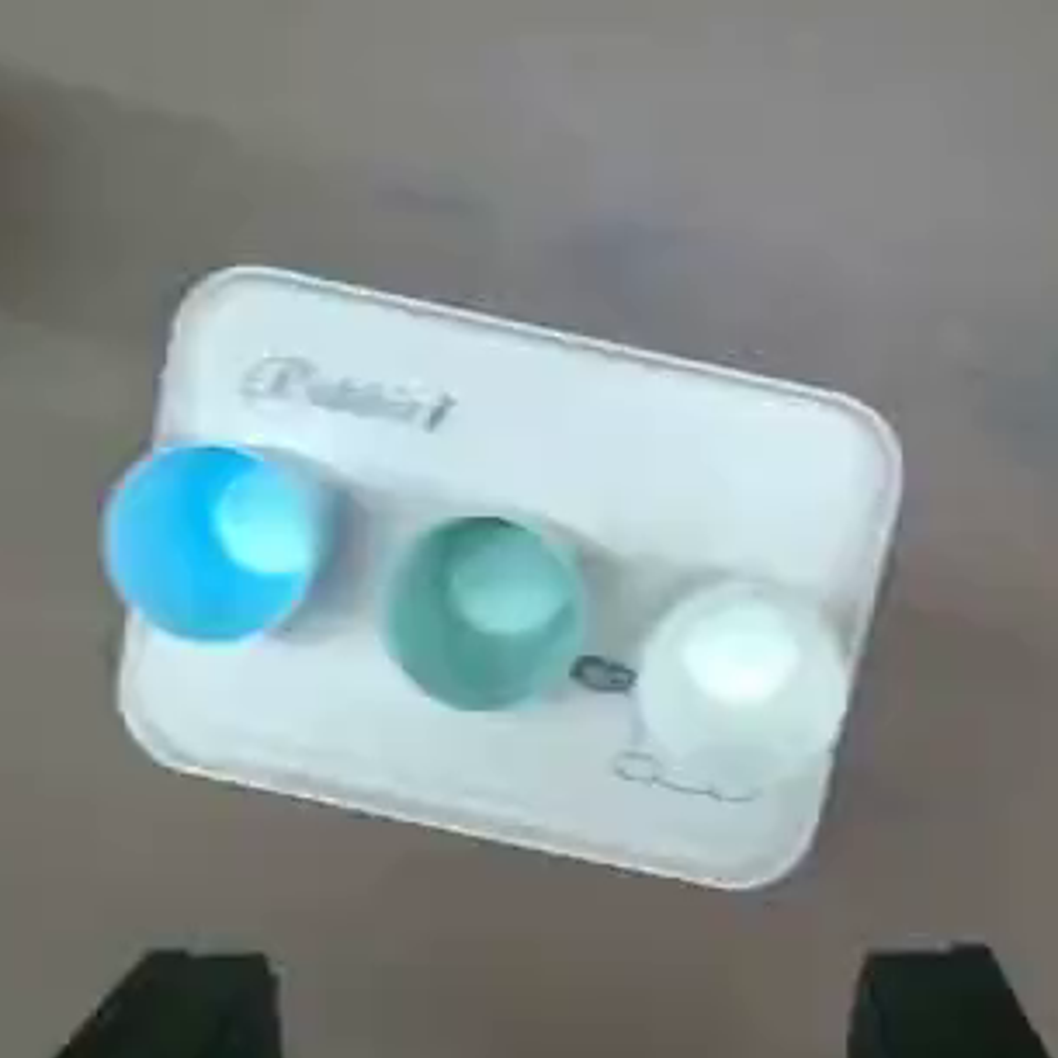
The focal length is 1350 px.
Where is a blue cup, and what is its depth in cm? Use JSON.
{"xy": [220, 542], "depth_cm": 56.2}
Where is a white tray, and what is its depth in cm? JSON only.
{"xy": [553, 424], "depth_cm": 56.5}
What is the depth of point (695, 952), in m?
0.603
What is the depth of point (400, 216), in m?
0.554
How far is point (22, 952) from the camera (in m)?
0.610
